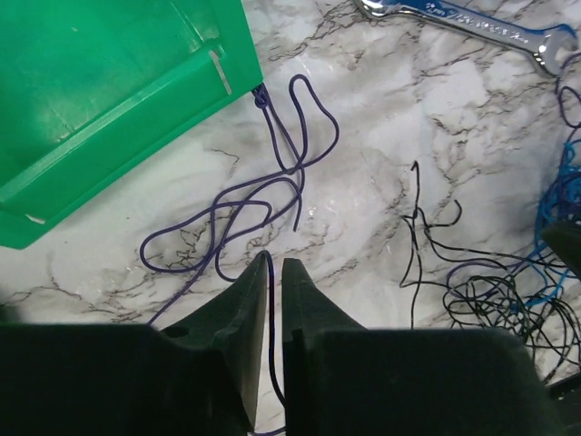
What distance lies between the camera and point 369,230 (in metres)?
0.216

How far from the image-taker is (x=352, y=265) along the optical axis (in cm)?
21.9

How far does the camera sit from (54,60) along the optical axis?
0.491ft

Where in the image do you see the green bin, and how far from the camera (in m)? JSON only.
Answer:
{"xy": [127, 146], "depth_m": 0.134}

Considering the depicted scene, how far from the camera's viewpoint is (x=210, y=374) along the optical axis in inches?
1.98

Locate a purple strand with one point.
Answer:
[232, 217]

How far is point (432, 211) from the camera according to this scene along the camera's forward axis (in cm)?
22.5

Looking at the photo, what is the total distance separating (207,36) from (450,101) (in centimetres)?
14.1

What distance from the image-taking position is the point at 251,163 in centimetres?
18.6

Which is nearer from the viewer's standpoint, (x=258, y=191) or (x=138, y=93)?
(x=138, y=93)

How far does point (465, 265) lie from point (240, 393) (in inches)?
8.36

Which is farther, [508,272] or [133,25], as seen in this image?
[508,272]

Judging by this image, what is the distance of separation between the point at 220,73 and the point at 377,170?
0.110 m

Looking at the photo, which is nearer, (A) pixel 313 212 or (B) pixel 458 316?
(A) pixel 313 212

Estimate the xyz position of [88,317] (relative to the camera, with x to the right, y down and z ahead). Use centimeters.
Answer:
(-10.6, 4.9, 18.3)

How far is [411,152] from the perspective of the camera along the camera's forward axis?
0.210m

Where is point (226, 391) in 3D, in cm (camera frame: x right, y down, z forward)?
(-1.1, 2.9, 6.1)

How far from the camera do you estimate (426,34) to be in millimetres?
194

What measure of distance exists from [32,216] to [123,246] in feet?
0.170
